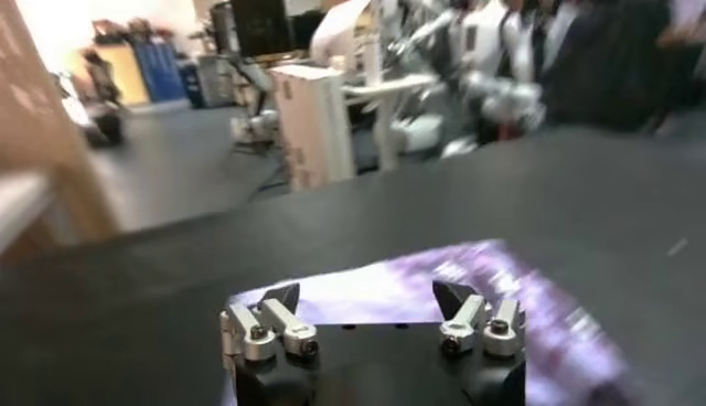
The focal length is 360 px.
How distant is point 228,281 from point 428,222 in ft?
0.820

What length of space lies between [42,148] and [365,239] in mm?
1294

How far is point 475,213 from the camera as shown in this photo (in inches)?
15.46

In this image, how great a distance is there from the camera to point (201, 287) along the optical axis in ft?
1.476

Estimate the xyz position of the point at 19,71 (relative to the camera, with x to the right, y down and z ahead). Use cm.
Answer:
(-99.4, -39.5, 106.8)

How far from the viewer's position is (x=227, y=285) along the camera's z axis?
0.436 metres

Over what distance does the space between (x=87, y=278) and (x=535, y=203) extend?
0.656 meters

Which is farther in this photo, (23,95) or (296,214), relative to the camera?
(23,95)

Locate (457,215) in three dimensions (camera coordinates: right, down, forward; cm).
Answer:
(11.4, 1.2, 40.0)

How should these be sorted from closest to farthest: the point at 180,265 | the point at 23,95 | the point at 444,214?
the point at 444,214, the point at 180,265, the point at 23,95

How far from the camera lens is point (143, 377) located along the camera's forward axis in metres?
0.356

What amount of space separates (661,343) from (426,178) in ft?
0.985

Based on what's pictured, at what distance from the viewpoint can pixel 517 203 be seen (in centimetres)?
38.1

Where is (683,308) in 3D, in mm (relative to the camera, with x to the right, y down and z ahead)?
(223, 70, 243)

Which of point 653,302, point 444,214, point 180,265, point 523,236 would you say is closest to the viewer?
point 653,302

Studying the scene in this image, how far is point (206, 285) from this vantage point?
0.450 meters

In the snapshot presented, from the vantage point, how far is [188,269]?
0.494 meters

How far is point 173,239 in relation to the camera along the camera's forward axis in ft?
1.923

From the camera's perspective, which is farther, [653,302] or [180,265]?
[180,265]

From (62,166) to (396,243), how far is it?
51.71 inches

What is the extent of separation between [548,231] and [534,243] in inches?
0.83

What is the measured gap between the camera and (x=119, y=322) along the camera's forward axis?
44.7cm
